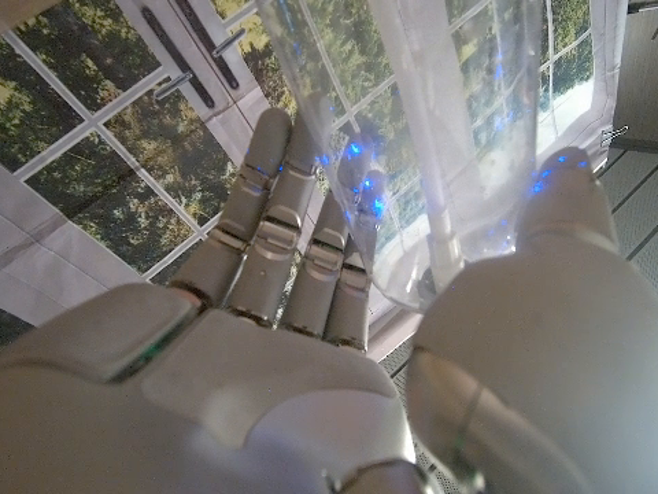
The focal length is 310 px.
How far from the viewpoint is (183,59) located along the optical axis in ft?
1.495

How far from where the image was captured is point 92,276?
0.514m

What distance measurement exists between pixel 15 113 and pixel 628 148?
263.9 centimetres

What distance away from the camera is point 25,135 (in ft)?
1.377

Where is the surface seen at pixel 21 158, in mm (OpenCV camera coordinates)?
(-403, -106, 426)

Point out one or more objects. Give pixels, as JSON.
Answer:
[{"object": "transparent wall", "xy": [474, 153]}]

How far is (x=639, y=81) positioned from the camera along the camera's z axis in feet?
5.199

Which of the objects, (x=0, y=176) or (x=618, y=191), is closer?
(x=0, y=176)

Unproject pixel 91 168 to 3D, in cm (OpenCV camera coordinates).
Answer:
(-34.0, -10.4, 46.0)

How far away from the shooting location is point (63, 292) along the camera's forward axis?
50.5 cm

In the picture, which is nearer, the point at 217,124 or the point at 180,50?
the point at 180,50

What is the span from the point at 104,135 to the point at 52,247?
0.176m

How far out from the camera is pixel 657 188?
5.041 ft

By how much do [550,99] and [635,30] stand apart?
4.413ft

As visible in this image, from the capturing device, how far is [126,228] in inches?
19.96

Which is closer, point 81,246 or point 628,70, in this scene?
point 81,246

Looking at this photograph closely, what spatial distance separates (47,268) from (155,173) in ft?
0.678

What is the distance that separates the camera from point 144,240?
0.525 metres
